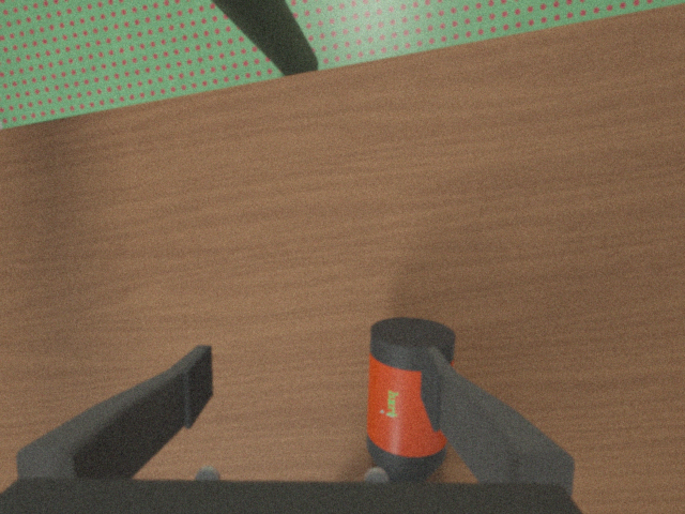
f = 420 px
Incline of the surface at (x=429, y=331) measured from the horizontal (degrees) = 90°
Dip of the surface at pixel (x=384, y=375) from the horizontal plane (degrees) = 40°
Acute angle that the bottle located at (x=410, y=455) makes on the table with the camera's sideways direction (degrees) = 89°
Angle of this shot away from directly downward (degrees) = 12°
